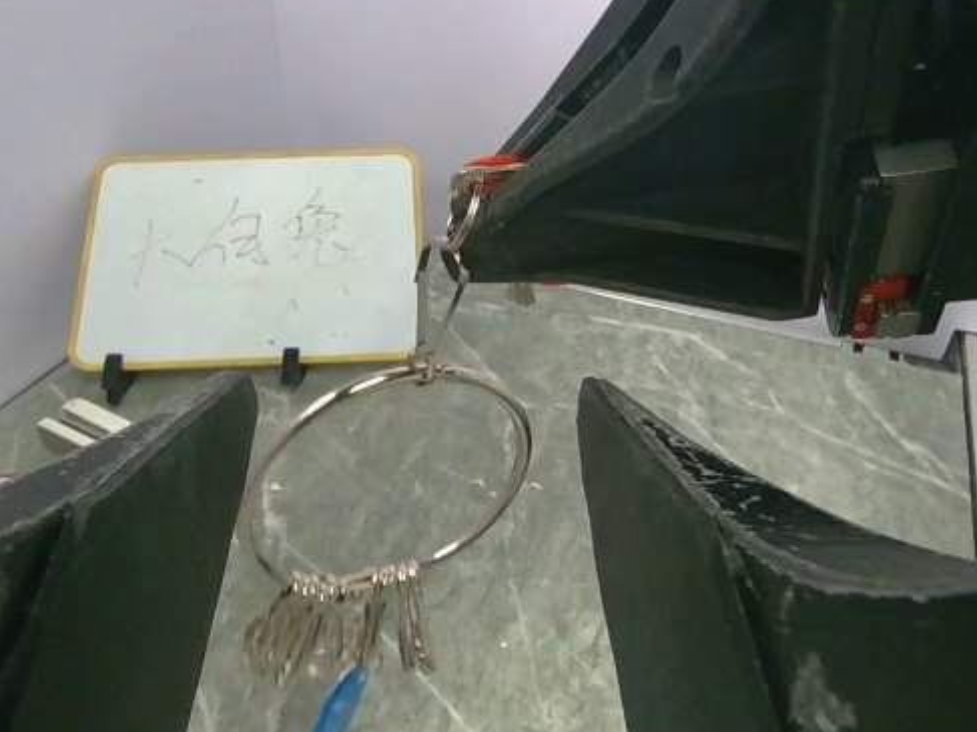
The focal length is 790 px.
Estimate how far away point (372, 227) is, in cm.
71.0
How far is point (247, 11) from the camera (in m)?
0.820
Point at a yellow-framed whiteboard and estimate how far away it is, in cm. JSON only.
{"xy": [221, 259], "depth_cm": 69.2}
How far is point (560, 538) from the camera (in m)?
0.523
